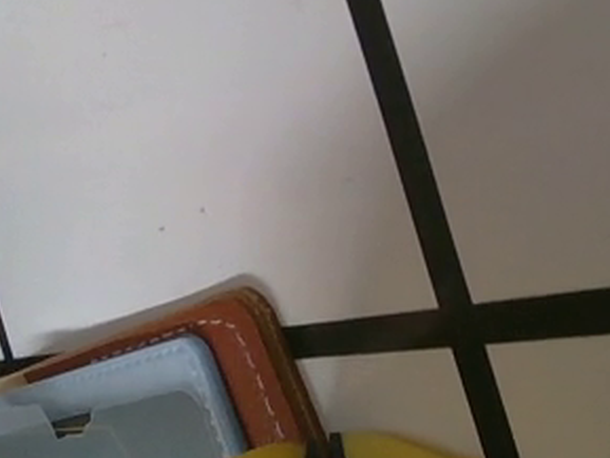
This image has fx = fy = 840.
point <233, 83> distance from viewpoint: 93 mm
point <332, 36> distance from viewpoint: 81 mm
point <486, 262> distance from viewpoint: 76 mm
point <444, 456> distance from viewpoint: 85 mm
